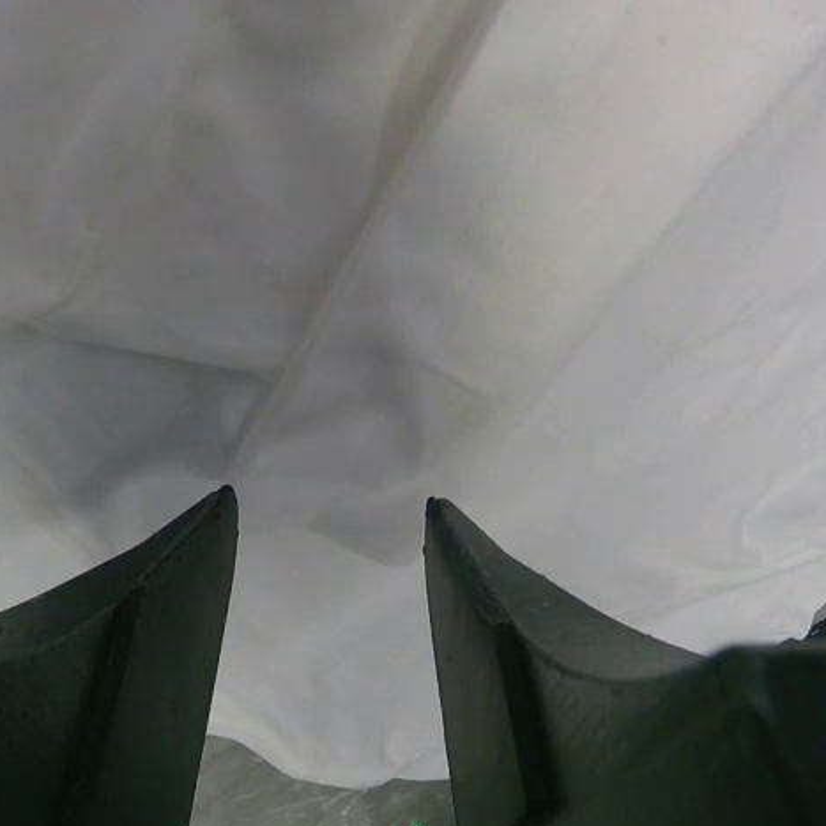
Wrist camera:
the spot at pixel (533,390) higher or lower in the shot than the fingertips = higher
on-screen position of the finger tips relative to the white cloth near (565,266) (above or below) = below
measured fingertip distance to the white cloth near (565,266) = 7.2 cm
